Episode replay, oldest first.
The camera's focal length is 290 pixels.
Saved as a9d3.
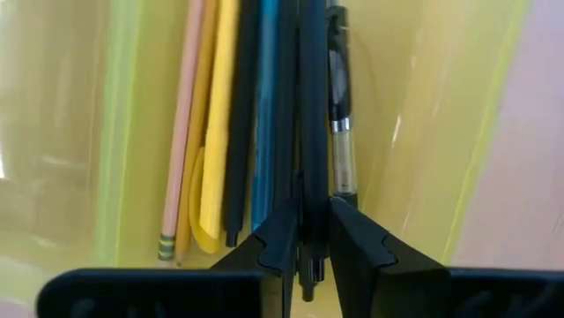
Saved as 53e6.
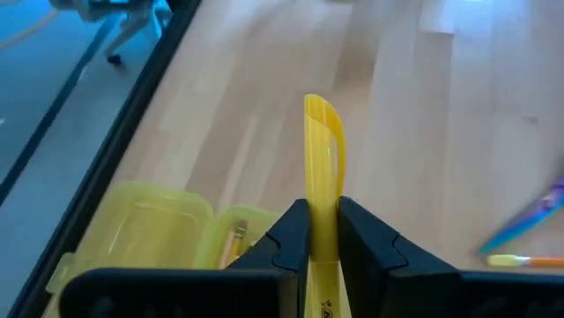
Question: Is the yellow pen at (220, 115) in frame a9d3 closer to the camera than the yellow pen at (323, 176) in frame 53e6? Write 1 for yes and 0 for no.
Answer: 0

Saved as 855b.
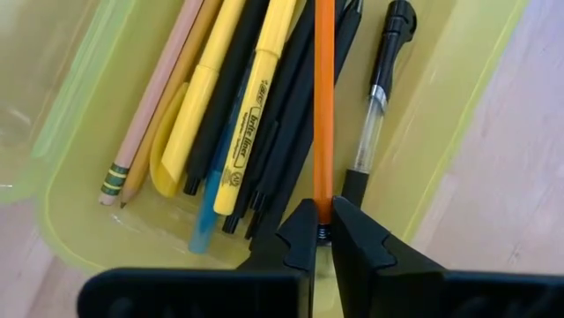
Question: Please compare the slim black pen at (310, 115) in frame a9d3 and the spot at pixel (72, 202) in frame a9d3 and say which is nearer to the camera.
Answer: the slim black pen at (310, 115) in frame a9d3

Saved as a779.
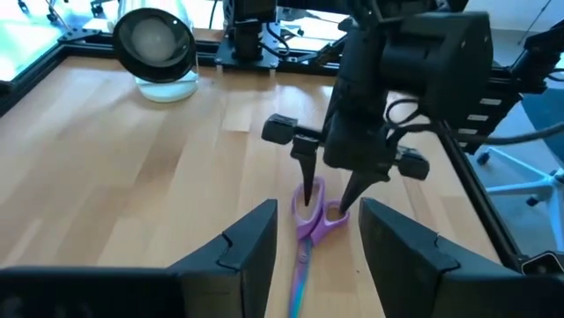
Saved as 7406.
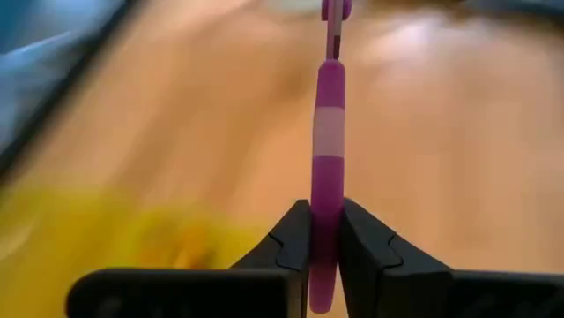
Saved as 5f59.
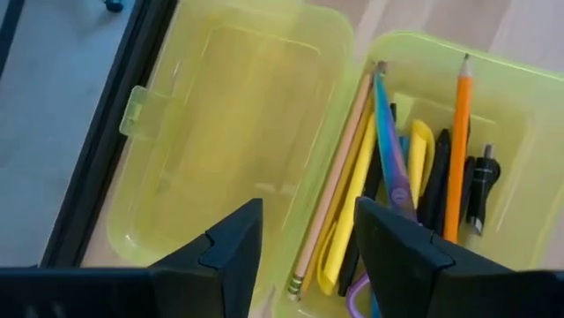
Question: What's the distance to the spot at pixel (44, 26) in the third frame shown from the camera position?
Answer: 136 mm

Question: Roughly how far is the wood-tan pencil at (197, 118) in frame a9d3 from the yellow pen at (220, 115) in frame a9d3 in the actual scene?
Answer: 13 mm

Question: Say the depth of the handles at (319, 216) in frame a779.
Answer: 366 mm

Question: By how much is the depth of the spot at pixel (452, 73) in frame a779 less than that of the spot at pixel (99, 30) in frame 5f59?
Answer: 1063 mm

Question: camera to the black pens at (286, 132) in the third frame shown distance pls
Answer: 139 mm

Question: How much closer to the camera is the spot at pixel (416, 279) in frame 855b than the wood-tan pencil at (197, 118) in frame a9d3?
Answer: 102 mm

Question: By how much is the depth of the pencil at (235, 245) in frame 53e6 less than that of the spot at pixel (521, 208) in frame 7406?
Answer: 68 mm

